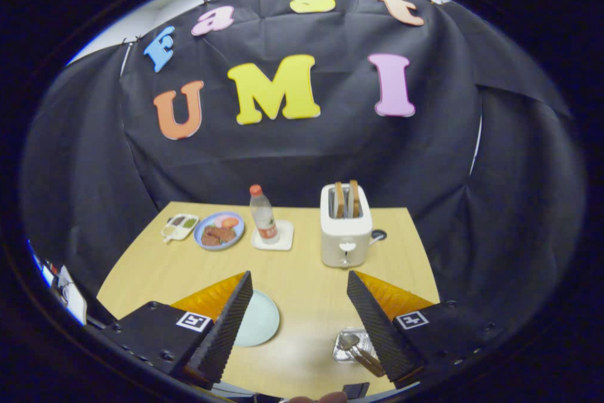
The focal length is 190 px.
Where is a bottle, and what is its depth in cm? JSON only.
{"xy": [260, 205], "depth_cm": 50.7}
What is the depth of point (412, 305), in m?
0.078
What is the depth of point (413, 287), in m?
0.385
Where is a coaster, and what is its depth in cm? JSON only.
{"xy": [284, 225], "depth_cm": 66.5}
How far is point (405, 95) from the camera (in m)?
0.542
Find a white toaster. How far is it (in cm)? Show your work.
Position in the image: (347, 231)
Opposite edges: (321, 226), (372, 226)
Size in the image = 372 - 321 = 51 px
True size: about 11.6 cm
Distance from the camera = focal length * true size / size in the image = 190 * 11.6 / 51 = 43.2 cm
